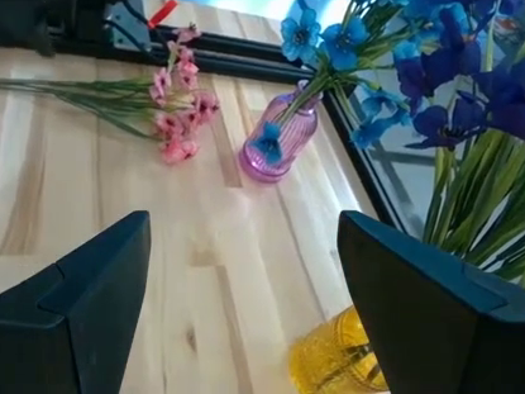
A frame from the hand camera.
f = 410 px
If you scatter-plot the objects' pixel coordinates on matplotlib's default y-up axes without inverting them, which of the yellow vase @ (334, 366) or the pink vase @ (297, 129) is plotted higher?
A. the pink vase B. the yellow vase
B. the yellow vase
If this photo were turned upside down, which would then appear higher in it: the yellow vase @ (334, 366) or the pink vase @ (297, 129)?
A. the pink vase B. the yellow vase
B. the yellow vase
